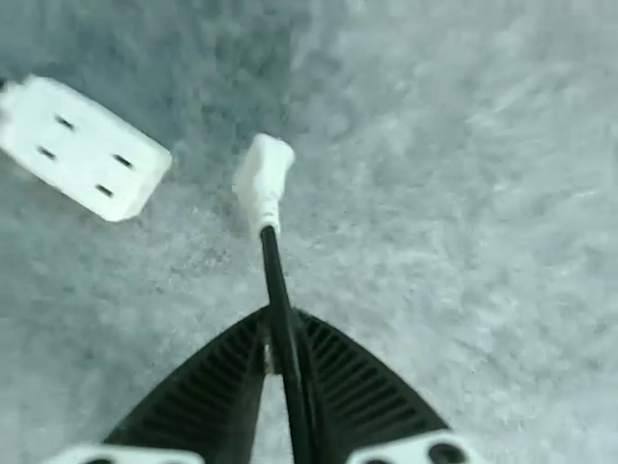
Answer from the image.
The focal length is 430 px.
Pick the farther one: the outlet block located at (85, 145) or the spot at pixel (83, 350).
Options: the outlet block located at (85, 145) | the spot at pixel (83, 350)
the spot at pixel (83, 350)
Based on this photo, what's the distance between the white two-prong plug located at (263, 179) and the outlet block located at (85, 145)?
Options: 1.2 cm | 3.5 cm | 5.9 cm | 2.1 cm
5.9 cm
Is the spot at pixel (95, 144) less than 30 cm away from where the picture was taken?
Options: Yes | No
Yes
Work out how far the white two-prong plug located at (263, 179) is from the camera's viewpoint.
Options: 69.5 cm | 13.7 cm | 40.5 cm | 23.5 cm
13.7 cm
Which is nearer in depth, the spot at pixel (421, 405) or the spot at pixel (553, 378)?
Options: the spot at pixel (553, 378) | the spot at pixel (421, 405)
the spot at pixel (421, 405)
What's the camera's distance to the spot at pixel (402, 362)?
Options: 10.5 cm | 18.8 cm
18.8 cm
Quick one: depth of the spot at pixel (417, 60)?
Options: 16.7 cm | 10.1 cm | 27.6 cm | 45.6 cm
16.7 cm
How far off is the spot at pixel (153, 257) from whoever took this picture?
Options: 16.8 cm | 9.6 cm
16.8 cm
